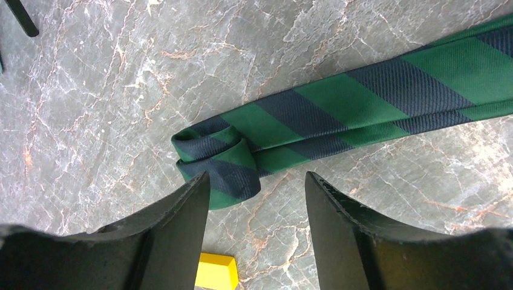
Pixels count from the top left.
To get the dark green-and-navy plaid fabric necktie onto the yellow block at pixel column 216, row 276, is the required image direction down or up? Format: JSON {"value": "down"}
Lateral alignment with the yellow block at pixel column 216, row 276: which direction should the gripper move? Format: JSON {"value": "left"}
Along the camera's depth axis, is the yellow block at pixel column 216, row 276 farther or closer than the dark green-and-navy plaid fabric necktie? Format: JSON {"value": "farther"}
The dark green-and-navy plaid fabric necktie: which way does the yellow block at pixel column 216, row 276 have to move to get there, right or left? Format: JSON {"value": "right"}
